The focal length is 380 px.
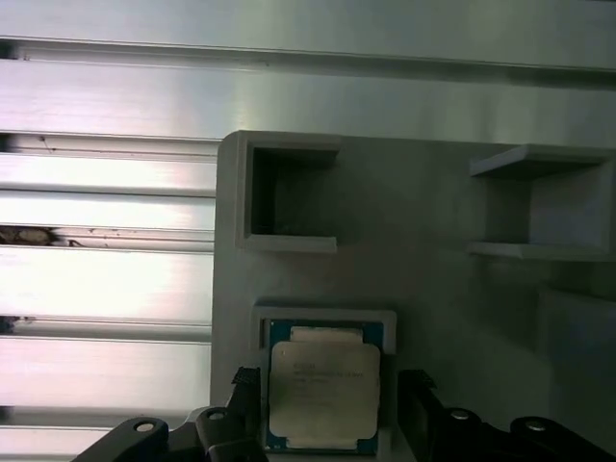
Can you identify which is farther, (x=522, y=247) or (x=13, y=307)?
(x=13, y=307)

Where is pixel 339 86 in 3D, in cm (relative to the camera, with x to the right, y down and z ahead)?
(1.4, -6.5, 16.4)

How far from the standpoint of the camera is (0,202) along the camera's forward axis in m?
0.16

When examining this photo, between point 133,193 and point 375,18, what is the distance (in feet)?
0.43

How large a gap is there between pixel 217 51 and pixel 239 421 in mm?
145

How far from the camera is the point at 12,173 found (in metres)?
0.16

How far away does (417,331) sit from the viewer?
0.16 meters

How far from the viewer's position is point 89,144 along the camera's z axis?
164mm

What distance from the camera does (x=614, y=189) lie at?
0.12m

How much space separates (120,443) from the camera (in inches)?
3.48

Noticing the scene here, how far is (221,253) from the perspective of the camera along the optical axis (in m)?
0.16

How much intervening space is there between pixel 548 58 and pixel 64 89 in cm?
21.2

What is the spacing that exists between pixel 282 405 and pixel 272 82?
133 mm

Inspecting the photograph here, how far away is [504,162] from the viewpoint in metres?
0.14

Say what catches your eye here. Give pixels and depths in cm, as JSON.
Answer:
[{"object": "rectangular pocket", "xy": [289, 197], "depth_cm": 16.0}, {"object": "cpu", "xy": [323, 390], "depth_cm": 14.8}, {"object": "pale square nest", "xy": [325, 314], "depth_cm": 15.0}]

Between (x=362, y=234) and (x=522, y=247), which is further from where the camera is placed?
(x=362, y=234)

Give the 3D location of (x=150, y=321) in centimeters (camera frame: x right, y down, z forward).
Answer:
(-6.9, 3.8, 16.6)

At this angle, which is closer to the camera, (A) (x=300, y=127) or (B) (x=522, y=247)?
(B) (x=522, y=247)
